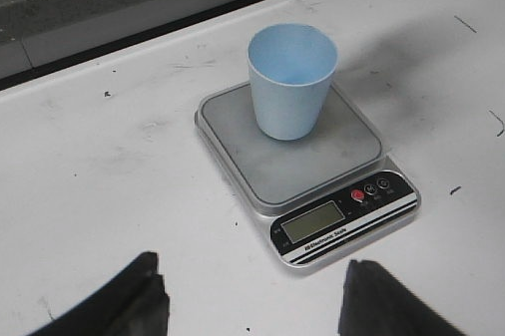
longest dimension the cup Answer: That's around 9.9 centimetres.
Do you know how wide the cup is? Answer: The cup: about 6.5 centimetres.
